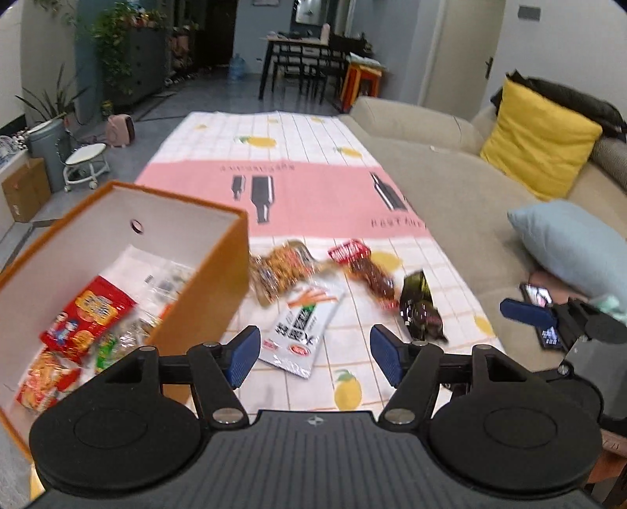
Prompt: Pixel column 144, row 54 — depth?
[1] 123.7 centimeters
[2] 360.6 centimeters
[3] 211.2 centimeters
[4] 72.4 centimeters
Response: [3] 211.2 centimeters

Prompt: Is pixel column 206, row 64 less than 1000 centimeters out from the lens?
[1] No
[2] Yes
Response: [2] Yes

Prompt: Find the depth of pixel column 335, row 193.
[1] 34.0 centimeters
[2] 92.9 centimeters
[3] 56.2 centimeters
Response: [3] 56.2 centimeters

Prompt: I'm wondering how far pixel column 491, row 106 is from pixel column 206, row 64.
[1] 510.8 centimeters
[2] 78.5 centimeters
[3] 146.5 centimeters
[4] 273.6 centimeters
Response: [1] 510.8 centimeters

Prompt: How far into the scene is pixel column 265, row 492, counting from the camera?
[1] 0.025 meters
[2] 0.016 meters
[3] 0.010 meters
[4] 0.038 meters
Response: [4] 0.038 meters

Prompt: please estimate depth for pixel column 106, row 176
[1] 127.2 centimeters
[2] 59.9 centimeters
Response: [1] 127.2 centimeters

